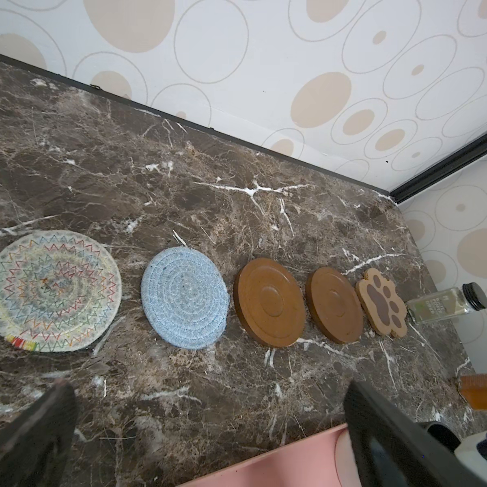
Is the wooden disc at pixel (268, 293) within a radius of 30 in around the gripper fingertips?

yep

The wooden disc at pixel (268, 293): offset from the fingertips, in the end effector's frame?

3.0 in right, then 5.0 in down, then 9.1 in forward

